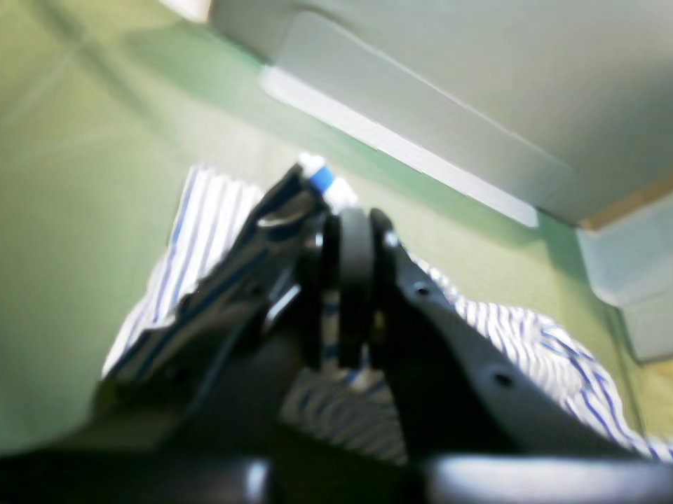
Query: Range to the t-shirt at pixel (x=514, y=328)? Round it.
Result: Approximately 50 cm.
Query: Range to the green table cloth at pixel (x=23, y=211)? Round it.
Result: Approximately 33 cm.
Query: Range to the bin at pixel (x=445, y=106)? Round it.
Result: Approximately 58 cm.
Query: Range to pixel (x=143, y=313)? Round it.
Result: Approximately 33 cm.
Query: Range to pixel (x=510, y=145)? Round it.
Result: Approximately 62 cm.
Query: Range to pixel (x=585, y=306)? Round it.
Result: Approximately 62 cm.
